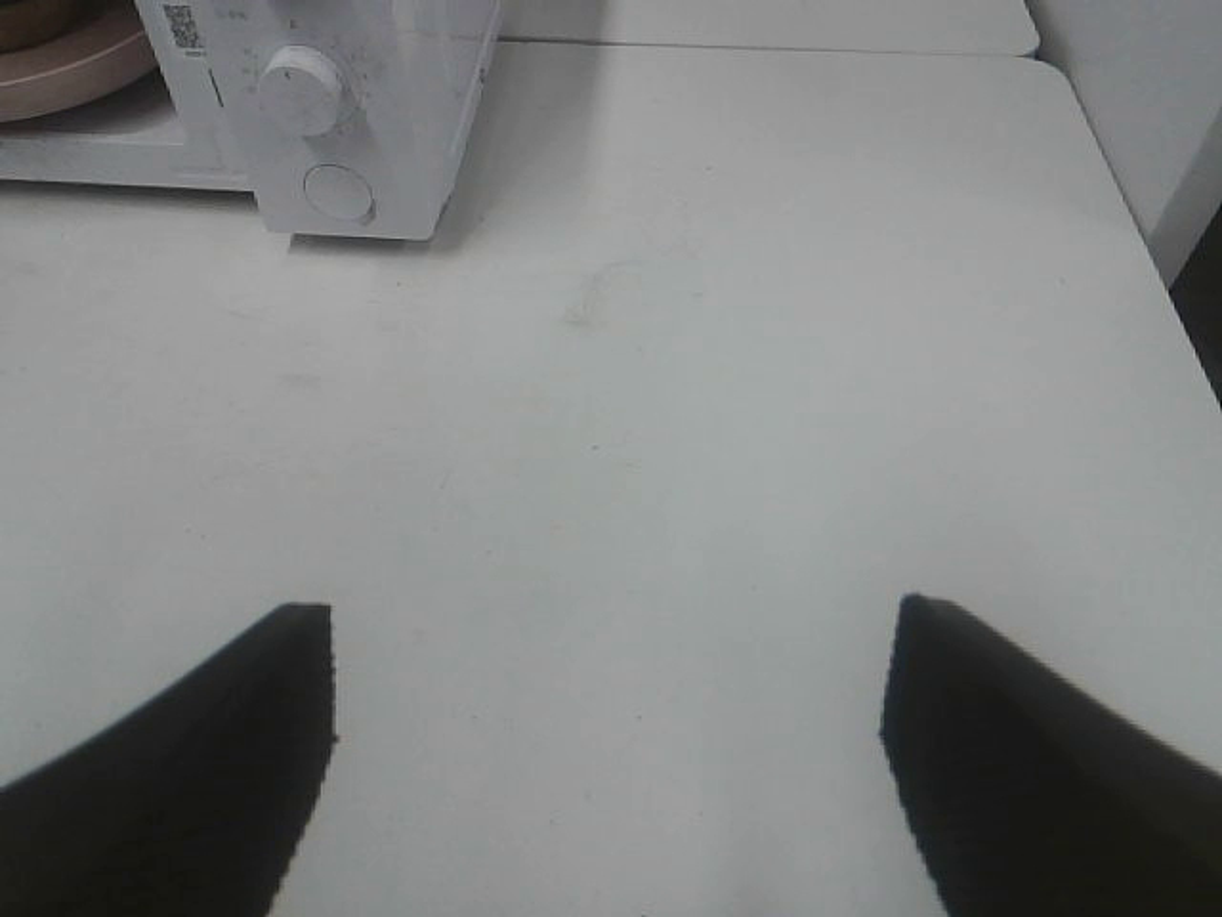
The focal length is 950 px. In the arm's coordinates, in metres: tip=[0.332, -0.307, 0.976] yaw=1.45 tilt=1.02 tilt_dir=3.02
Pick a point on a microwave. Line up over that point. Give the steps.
Microwave: at (365, 115)
Going straight down, the gripper lands: below the picture
Offset right in the picture ≈ -0.109 m
Offset up in the picture ≈ 0.349 m
Picture right, in the arm's axes = (cos(yaw), sin(yaw)) = (cos(1.45), sin(1.45)) = (0.121, 0.993)
Picture up, in the arm's axes = (-sin(yaw), cos(yaw)) = (-0.993, 0.121)
Move = offset right × picture right + offset up × picture up = -0.109 × (0.121, 0.993) + 0.349 × (-0.993, 0.121) = (-0.360, -0.066) m
Goal = tip + move = (0.332, -0.307) + (-0.360, -0.066) = (-0.028, -0.373) m
Length of the move = √((-0.360)² + (-0.066)²) = 0.366 m
Lined up before the move (within 0.02 m)? 0.366 ≥ 0.02, so no
